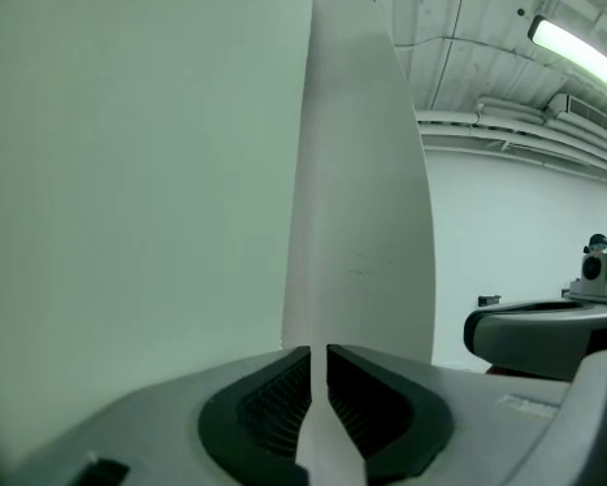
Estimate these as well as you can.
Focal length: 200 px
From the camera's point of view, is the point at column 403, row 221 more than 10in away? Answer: no
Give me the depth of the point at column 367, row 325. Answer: about 17.5cm
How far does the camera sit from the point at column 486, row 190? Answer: about 137.0cm
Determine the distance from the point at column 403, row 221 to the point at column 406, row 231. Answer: about 1.1cm
